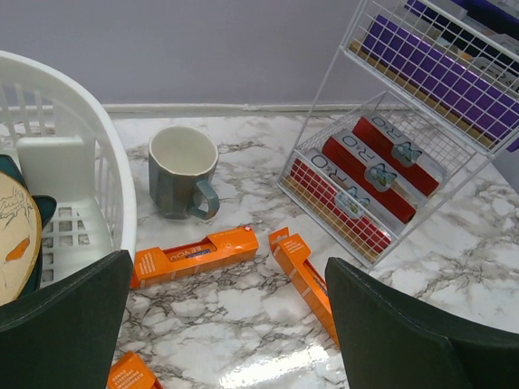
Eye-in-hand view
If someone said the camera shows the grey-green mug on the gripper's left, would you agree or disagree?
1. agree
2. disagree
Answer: 1
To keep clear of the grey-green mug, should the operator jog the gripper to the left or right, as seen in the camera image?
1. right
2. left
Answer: 1
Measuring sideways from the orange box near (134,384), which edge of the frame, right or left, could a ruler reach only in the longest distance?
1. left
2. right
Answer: 2
